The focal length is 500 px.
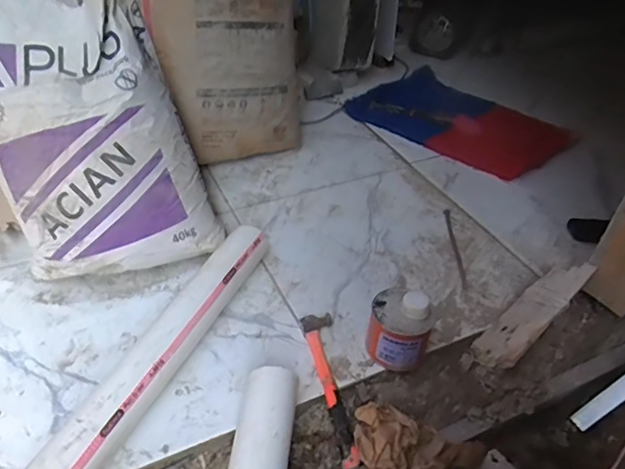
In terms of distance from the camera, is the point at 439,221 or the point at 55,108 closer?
the point at 55,108

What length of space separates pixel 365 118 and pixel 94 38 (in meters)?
0.78

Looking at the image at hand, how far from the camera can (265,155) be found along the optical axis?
4.108ft

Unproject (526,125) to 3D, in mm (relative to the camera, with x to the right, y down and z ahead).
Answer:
(602, -306, 1443)

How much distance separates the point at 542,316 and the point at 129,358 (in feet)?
2.21

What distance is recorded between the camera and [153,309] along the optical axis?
0.88 metres

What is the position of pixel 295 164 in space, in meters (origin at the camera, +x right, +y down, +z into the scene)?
(-0.043, -0.171, 1.235)

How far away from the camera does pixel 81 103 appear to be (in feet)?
2.59

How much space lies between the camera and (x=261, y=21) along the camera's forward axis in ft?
3.64

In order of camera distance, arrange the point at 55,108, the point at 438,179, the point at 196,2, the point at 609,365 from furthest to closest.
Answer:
the point at 438,179 > the point at 196,2 > the point at 609,365 > the point at 55,108

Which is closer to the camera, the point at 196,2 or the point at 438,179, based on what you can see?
the point at 196,2

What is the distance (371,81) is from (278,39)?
0.56 meters

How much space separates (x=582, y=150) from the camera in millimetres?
1257

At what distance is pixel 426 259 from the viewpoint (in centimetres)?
102.3

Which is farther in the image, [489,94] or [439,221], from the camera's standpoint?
[489,94]

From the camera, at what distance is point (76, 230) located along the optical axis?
822mm

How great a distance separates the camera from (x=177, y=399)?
2.459 ft

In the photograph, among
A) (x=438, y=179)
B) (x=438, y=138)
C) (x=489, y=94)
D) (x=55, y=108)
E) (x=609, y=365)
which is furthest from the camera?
(x=489, y=94)

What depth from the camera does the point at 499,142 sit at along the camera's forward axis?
4.602ft

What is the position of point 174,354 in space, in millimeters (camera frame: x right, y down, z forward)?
(-206, 178, 737)

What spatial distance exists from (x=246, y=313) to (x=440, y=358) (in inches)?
13.39

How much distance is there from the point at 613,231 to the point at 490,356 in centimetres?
30.0

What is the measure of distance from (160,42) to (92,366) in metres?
0.70
